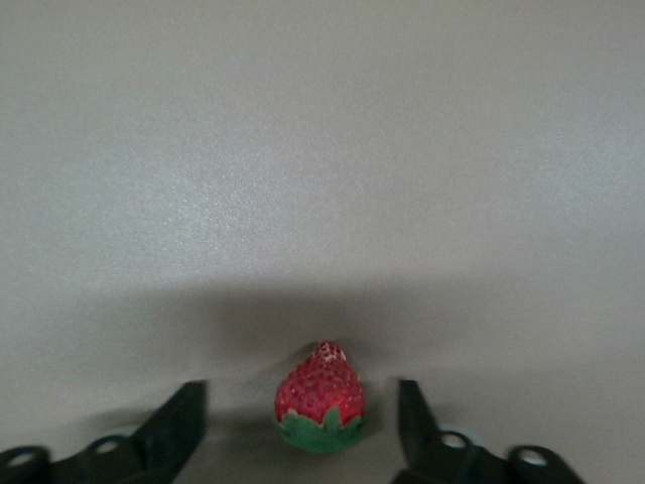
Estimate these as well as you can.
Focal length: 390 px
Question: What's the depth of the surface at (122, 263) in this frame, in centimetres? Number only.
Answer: 14.4

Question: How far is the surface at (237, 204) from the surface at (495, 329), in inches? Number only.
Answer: 4.7

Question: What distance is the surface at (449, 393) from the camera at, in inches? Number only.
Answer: 6.3

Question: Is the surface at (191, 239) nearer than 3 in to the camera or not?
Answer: No.

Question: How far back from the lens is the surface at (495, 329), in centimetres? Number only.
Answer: 16.4

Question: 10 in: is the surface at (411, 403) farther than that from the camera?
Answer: No.

